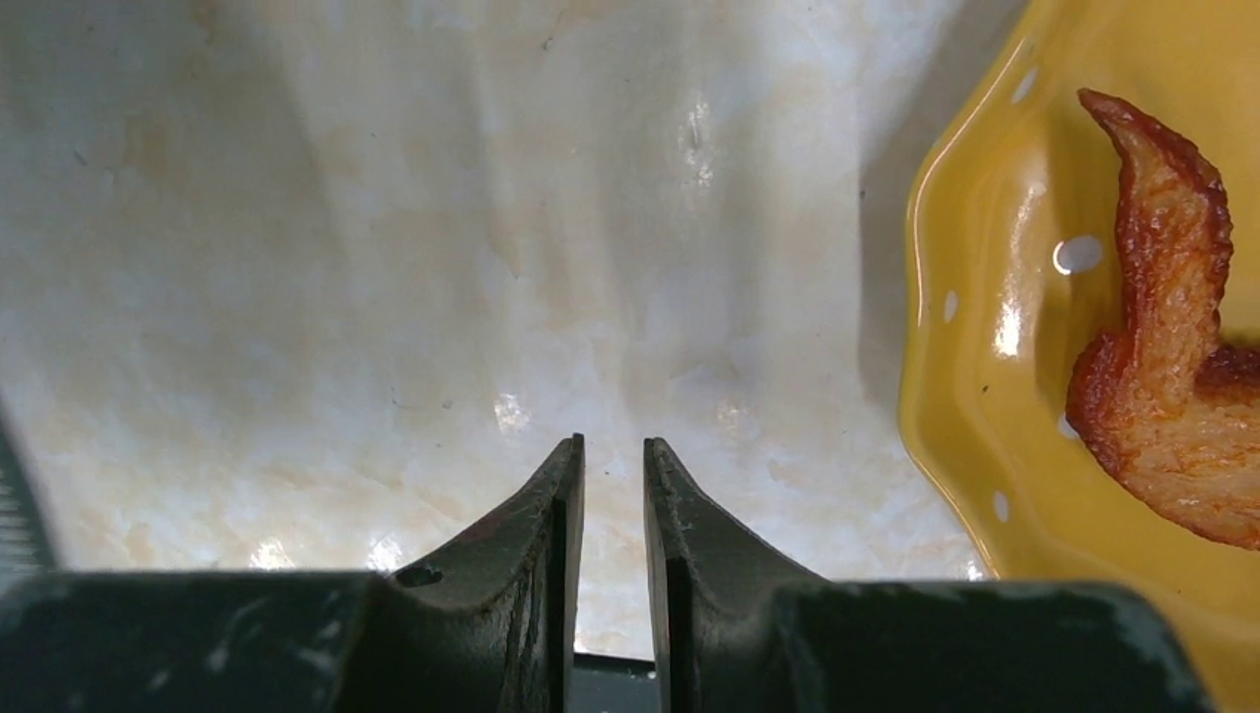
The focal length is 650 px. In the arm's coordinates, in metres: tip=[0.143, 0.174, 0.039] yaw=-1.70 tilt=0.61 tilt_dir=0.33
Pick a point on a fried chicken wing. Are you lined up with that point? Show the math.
Fried chicken wing: at (1165, 382)
Spot straight below the gripper: (647, 402)
Offset right in the image ≈ 0.104 m
Offset up in the image ≈ 0.027 m
Image right, in the arm's axes = (cos(yaw), sin(yaw)) = (cos(-1.70), sin(-1.70)) = (-0.129, -0.992)
Image up, in the arm's axes = (-sin(yaw), cos(yaw)) = (0.992, -0.129)
Move = offset right * image right + offset up * image up = 0.104 * (-0.129, -0.992) + 0.027 * (0.992, -0.129) = (0.013, -0.107) m
Goal = tip + move = (0.143, 0.174) + (0.013, -0.107) = (0.156, 0.067) m
Distance to move = sqrt(0.013^2 + (-0.107)^2) = 0.108 m
Lined up (within 0.02 m)? 0.108 >= 0.02, so no
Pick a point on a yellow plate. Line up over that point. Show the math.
Yellow plate: at (1012, 196)
Spot straight below the gripper: (647, 402)
Offset right in the image ≈ 0.077 m
Offset up in the image ≈ 0.057 m
Image right, in the arm's axes = (cos(yaw), sin(yaw)) = (cos(-1.70), sin(-1.70)) = (-0.129, -0.992)
Image up, in the arm's axes = (-sin(yaw), cos(yaw)) = (0.992, -0.129)
Move = offset right * image right + offset up * image up = 0.077 * (-0.129, -0.992) + 0.057 * (0.992, -0.129) = (0.047, -0.084) m
Goal = tip + move = (0.143, 0.174) + (0.047, -0.084) = (0.190, 0.090) m
Distance to move = sqrt(0.047^2 + (-0.084)^2) = 0.096 m
Already lined up (within 0.02 m)? 0.096 >= 0.02, so no
